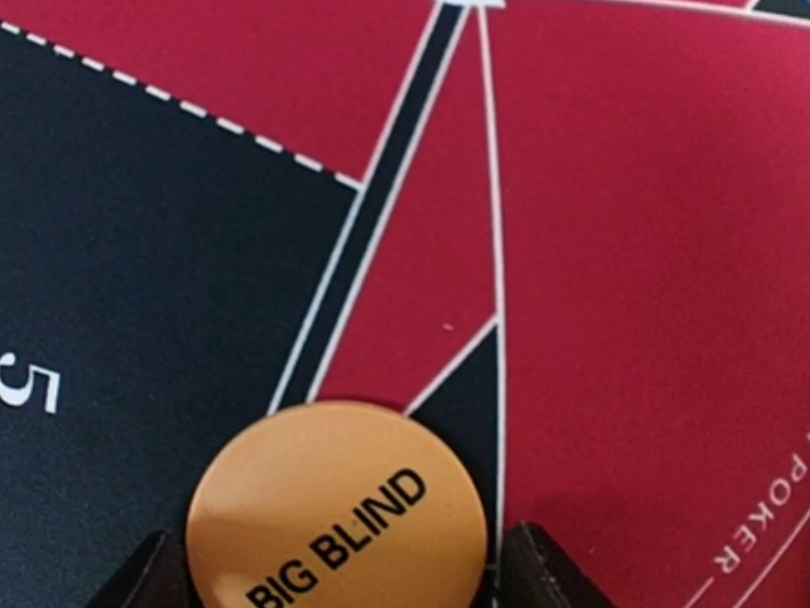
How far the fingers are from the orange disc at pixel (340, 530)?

0.007 m

